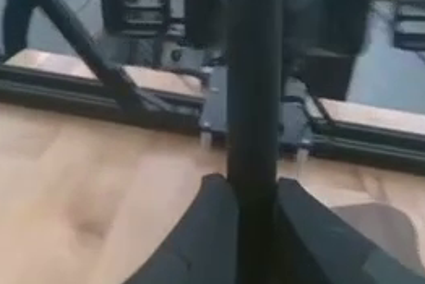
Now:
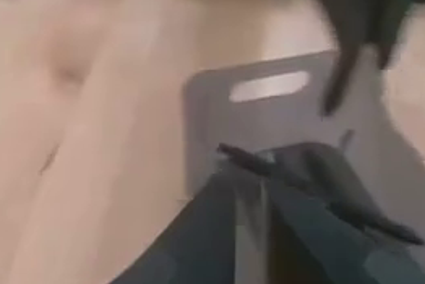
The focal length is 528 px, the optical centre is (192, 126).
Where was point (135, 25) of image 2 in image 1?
[154, 186]
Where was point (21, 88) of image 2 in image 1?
[41, 240]
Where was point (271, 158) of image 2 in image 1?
out of view
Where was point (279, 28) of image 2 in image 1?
hidden
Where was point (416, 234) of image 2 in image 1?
out of view
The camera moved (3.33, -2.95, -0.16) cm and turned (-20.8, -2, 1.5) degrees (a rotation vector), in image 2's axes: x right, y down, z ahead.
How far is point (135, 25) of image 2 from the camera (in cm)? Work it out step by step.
In image 1: (154, 186)
Lens distortion: small
With the camera's turn undone = (154, 186) rotated by (20.8, 2, -1.5) degrees = (171, -8)
Disparity in x = 171 − 135 = 36 px
Pixels from centre = 171 − 192 = -21 px
Depth = (focal length × move right − pixels from centre × move ahead) / disparity = (528 × 3.33 − (-21) × (-0.16)) / 36 = (1758.24 − 3.36) / 36 = 1754.88 / 36 = 48.7 cm
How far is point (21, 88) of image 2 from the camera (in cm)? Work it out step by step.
In image 1: (41, 240)
Lens distortion: small
With the camera's turn undone = (41, 240) rotated by (20.8, 2, -1.5) degrees = (63, 49)
Disparity in x = 63 − 21 = 42 px
Pixels from centre = 63 − 192 = -129 px
Depth = (focal length × move right − pixels from centre × move ahead) / disparity = (528 × 3.33 − (-129) × (-0.16)) / 42 = (1758.24 − 20.64) / 42 = 1737.6 / 42 = 41.4 cm
